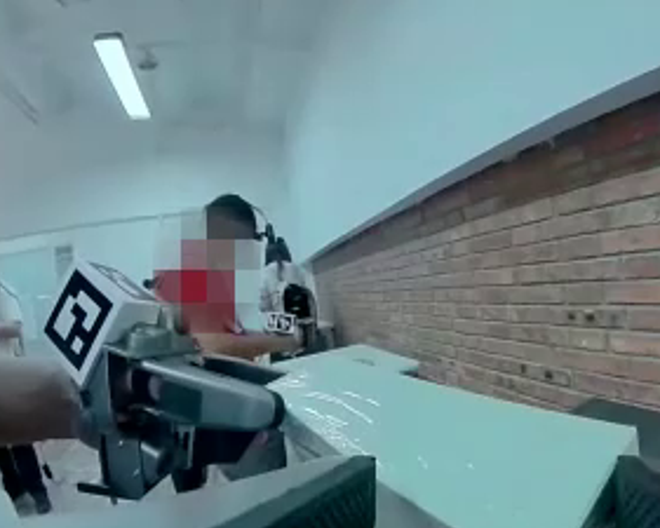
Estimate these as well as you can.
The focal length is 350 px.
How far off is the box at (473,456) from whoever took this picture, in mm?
91 mm

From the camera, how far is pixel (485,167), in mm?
979 mm

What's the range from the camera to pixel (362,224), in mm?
1904 mm

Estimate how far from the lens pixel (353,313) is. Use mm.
2760 mm

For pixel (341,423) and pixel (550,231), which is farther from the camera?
pixel (550,231)

